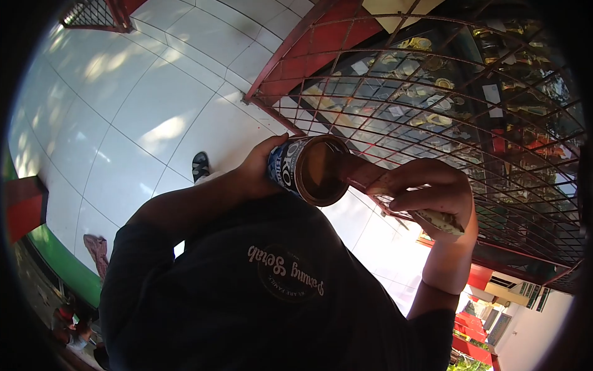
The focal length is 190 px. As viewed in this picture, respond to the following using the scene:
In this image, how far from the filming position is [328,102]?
1.259 meters

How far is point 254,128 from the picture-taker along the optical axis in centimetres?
128.1

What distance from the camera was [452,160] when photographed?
0.845 meters

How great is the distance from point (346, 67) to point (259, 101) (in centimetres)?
67.7

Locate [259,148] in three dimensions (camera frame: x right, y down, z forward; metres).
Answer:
(-0.063, -0.063, 0.319)

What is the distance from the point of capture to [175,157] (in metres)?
1.077

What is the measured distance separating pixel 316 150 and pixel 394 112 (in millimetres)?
779

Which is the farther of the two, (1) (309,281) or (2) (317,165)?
(2) (317,165)

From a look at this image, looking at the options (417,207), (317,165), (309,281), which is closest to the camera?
(417,207)

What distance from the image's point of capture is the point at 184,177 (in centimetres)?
109.8

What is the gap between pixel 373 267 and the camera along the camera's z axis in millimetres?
2045

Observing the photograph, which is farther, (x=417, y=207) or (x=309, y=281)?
(x=309, y=281)

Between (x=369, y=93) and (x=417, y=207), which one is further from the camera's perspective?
(x=369, y=93)

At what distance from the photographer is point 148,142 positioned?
925 mm

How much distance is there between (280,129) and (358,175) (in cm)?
119.1

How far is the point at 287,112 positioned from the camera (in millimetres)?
1314

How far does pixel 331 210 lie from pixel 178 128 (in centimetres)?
150.3

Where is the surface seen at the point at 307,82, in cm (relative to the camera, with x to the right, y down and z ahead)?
(6.3, -59.8, 100.4)

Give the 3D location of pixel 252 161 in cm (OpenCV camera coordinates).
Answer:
(-7.4, -4.1, 32.0)

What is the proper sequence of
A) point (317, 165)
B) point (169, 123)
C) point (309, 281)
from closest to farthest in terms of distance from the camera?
point (309, 281), point (317, 165), point (169, 123)

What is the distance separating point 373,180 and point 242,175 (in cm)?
21.0

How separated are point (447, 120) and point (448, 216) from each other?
0.802 metres

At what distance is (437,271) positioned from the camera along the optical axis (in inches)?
9.55
